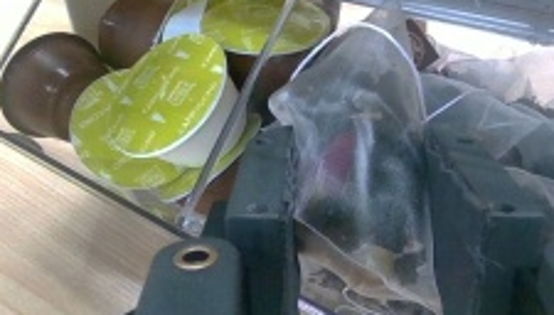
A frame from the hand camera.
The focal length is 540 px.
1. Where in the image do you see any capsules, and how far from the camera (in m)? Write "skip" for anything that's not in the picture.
(x=151, y=97), 0.203 m
